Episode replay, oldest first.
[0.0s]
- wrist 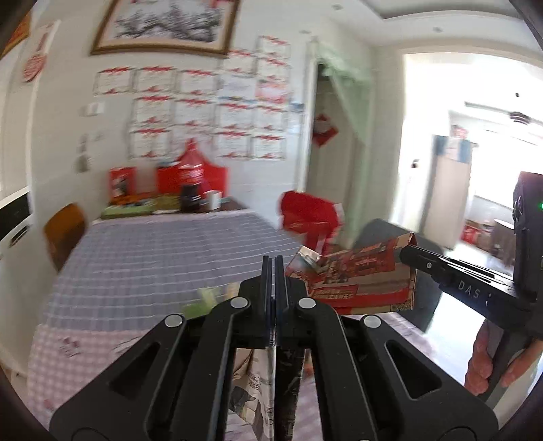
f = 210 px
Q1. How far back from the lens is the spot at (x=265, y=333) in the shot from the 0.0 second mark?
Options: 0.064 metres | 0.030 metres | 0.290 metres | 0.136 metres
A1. 0.064 metres

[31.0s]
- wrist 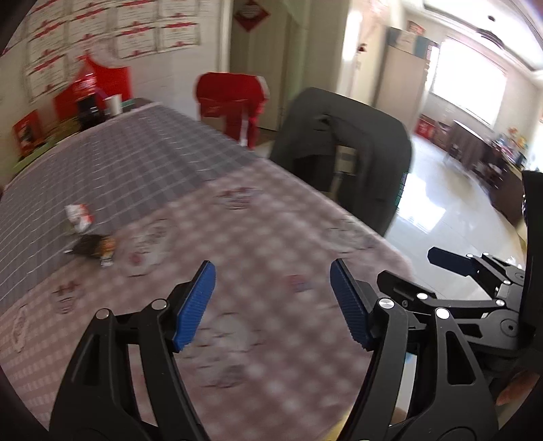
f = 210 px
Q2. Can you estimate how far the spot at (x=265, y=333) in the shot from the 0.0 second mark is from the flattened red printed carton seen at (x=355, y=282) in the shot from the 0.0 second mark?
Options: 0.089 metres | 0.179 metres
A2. 0.179 metres

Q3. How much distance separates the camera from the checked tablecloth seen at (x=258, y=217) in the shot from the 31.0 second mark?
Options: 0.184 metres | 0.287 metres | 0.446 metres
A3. 0.287 metres

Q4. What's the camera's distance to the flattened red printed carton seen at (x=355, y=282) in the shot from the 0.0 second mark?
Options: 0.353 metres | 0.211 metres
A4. 0.211 metres

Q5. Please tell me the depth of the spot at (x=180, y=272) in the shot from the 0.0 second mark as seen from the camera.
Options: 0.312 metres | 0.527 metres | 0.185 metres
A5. 0.527 metres

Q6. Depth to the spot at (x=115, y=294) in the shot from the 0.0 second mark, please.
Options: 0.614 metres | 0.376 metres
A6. 0.376 metres

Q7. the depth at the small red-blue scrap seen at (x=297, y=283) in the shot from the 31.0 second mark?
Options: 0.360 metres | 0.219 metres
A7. 0.219 metres

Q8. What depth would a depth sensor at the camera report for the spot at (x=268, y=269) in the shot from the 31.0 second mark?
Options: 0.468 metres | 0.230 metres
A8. 0.230 metres

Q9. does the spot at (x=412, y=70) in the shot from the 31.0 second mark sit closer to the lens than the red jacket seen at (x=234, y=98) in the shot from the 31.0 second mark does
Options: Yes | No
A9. No

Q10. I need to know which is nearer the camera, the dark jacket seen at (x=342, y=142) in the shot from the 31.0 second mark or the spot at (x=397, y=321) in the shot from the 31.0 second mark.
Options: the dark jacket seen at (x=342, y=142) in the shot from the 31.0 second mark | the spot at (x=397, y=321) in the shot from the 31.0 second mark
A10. the spot at (x=397, y=321) in the shot from the 31.0 second mark

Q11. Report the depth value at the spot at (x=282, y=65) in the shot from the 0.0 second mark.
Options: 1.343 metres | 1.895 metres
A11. 1.343 metres

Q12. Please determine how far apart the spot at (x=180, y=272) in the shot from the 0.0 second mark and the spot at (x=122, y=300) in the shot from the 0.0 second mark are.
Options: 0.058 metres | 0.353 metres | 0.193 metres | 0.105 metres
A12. 0.193 metres

